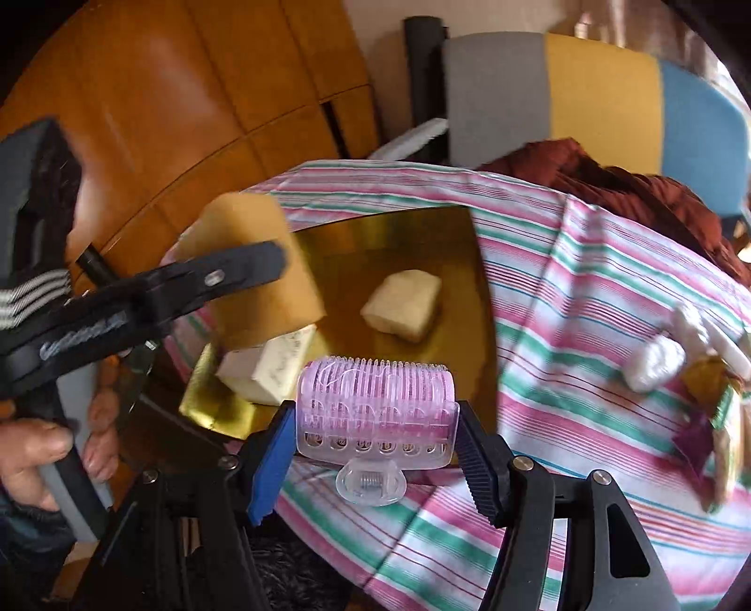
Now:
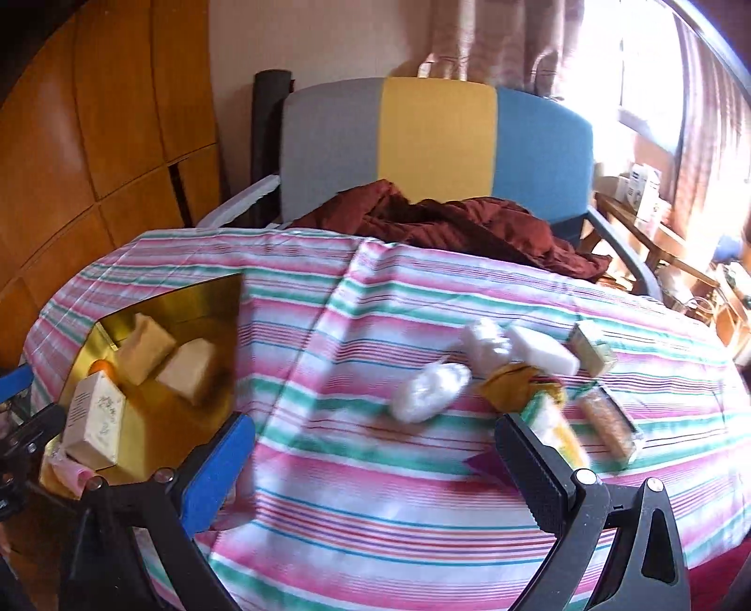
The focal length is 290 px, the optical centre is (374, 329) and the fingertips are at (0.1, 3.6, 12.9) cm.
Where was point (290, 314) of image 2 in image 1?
[515, 258]
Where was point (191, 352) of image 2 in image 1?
[407, 283]
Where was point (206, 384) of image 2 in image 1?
[430, 319]
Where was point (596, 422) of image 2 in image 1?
[747, 432]
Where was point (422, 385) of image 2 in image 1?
[655, 355]
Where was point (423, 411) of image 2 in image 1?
[652, 382]
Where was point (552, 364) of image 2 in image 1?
[737, 363]
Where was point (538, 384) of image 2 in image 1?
[729, 380]
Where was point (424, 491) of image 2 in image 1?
[637, 462]
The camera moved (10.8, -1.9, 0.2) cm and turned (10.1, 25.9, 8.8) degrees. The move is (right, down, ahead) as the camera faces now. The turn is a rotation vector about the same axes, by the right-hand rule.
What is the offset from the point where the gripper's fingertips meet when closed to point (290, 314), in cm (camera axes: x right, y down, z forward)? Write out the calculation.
Match in image 1: (515, 258)
Lens distortion: too large to triangulate
Depth ≈ 34.7 cm
Right of the camera ≈ -10.3 cm
Down from the camera ≈ -1.8 cm
Offset = (right, down, depth) - fingertips = (-10.3, -1.8, 34.7) - (0.1, 3.6, 12.9) = (-10.4, -5.4, 21.8) cm
Is that point where the fingertips would close? no
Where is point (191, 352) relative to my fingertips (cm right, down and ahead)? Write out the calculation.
Match in image 1: (407, 283)
Lens distortion: too large to triangulate
Depth ≈ 25.8 cm
Right of the camera ≈ -19.0 cm
Down from the camera ≈ 2.4 cm
Offset = (right, down, depth) - fingertips = (-19.0, 2.4, 25.8) - (0.1, 3.6, 12.9) = (-19.1, -1.2, 12.9) cm
Is that point where the fingertips would close? no
